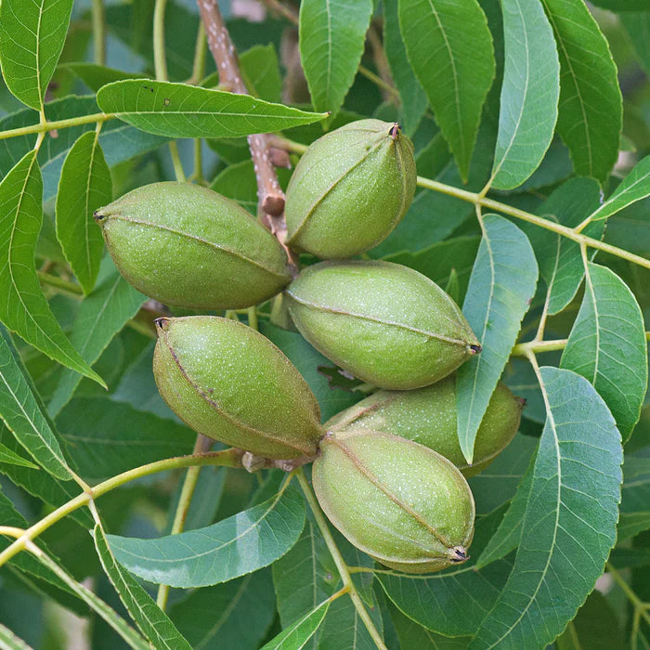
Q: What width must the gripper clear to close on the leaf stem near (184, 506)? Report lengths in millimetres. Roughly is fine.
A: 3 mm
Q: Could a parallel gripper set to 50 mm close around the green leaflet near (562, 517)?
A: yes
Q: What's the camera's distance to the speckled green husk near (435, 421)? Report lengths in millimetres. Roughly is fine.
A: 306 mm
